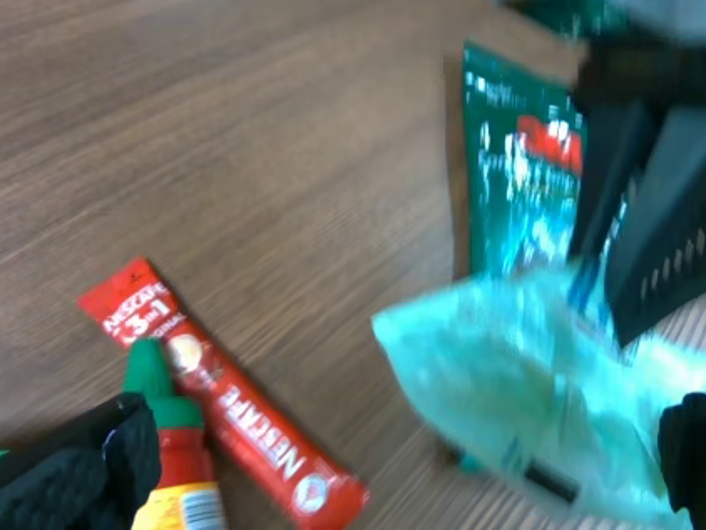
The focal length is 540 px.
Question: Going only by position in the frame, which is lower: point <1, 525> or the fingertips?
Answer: point <1, 525>

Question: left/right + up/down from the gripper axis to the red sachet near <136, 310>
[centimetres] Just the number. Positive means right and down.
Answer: (-12.5, 6.5)

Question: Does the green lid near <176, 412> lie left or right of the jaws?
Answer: left

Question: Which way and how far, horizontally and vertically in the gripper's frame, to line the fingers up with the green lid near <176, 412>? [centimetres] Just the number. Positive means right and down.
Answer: (-9.1, 8.0)

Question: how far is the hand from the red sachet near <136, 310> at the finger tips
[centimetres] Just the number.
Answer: 19.1

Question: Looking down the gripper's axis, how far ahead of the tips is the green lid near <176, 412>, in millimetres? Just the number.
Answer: 83

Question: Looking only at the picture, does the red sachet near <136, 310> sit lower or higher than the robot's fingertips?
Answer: higher

